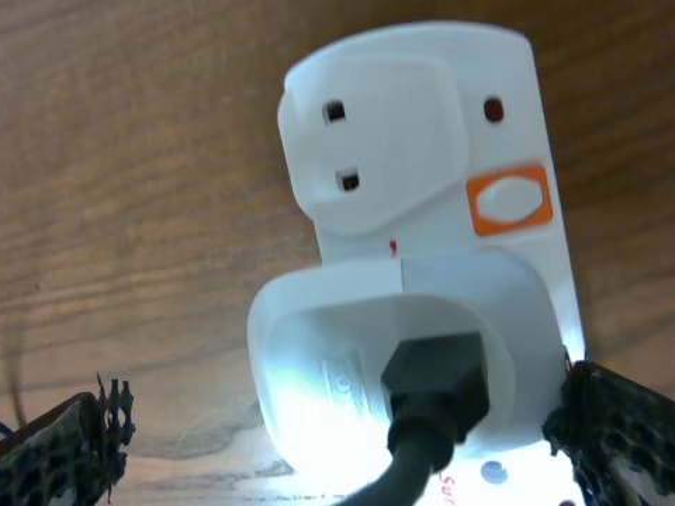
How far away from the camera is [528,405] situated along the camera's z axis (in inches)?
3.62

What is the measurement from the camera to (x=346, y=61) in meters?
0.119

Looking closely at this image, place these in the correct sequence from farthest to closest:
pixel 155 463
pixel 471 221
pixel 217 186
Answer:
pixel 155 463 → pixel 217 186 → pixel 471 221

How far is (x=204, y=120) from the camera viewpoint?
0.525 ft

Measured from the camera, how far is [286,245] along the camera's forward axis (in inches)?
6.27

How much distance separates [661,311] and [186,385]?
0.533ft

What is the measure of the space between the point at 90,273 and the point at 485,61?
0.160 m

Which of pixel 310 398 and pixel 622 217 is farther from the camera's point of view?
pixel 622 217

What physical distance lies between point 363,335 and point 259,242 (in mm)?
77

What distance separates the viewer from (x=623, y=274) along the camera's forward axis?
139 mm

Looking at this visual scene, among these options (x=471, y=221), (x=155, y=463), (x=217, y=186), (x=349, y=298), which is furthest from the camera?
(x=155, y=463)

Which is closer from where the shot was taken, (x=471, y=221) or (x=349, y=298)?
(x=349, y=298)

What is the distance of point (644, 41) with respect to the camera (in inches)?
5.14

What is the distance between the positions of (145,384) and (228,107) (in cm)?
11.2

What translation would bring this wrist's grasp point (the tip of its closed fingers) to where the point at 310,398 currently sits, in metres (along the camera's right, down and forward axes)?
(-0.002, -0.002, 0.007)

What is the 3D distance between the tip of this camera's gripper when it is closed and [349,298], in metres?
0.026

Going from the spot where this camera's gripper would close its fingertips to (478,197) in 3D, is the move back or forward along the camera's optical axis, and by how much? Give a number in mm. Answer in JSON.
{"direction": "forward", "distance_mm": 23}

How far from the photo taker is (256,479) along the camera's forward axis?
6.83 inches

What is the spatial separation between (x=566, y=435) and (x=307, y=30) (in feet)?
0.441

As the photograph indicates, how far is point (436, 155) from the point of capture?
11.6 centimetres

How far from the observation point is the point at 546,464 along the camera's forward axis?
124 mm

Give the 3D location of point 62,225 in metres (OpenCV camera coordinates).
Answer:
(-0.111, -0.011, 0.178)

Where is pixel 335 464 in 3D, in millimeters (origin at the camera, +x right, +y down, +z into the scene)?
(-1, 48, 104)

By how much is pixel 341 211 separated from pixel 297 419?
0.054m

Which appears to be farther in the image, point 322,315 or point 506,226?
point 506,226

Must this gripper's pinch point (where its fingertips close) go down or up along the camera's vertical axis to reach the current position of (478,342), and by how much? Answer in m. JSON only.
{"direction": "up", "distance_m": 0.017}

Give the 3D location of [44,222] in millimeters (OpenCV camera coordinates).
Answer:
(-120, -12, 180)
